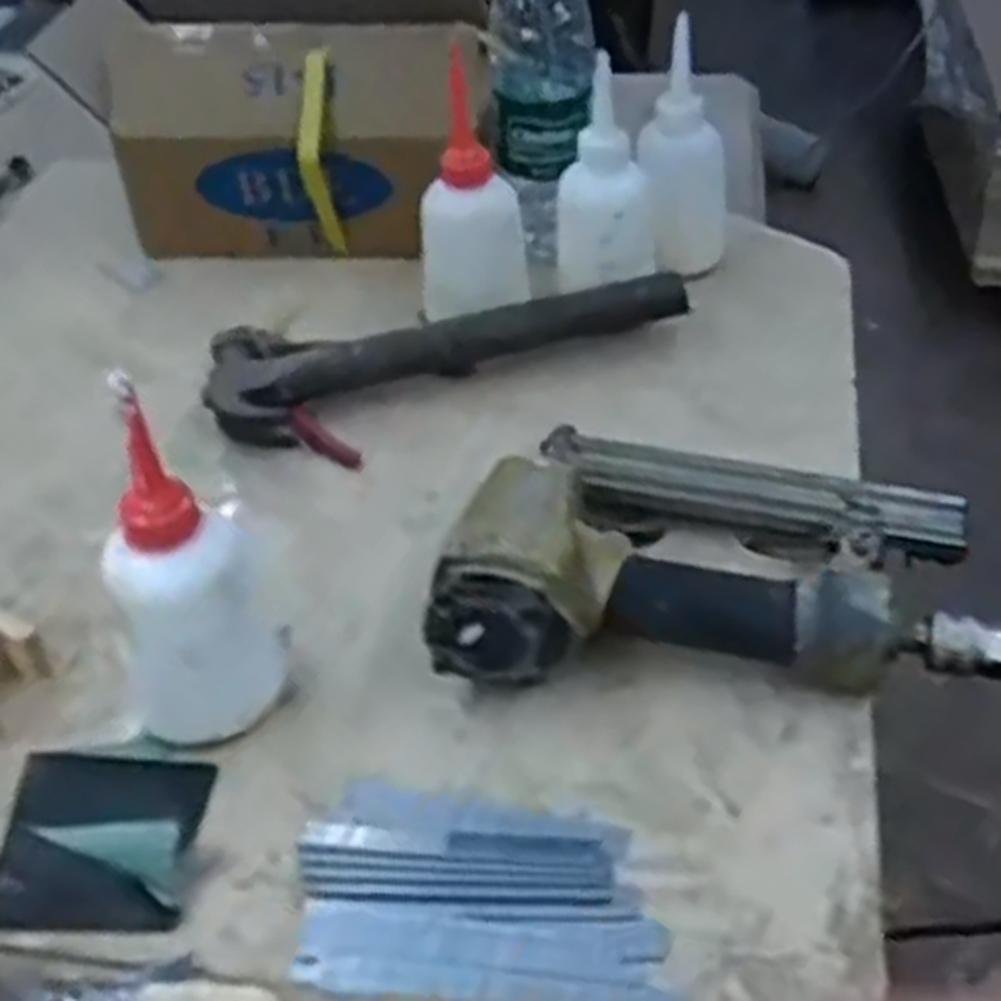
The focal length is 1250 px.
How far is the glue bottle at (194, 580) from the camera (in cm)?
49.9
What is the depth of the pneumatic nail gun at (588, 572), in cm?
56.9
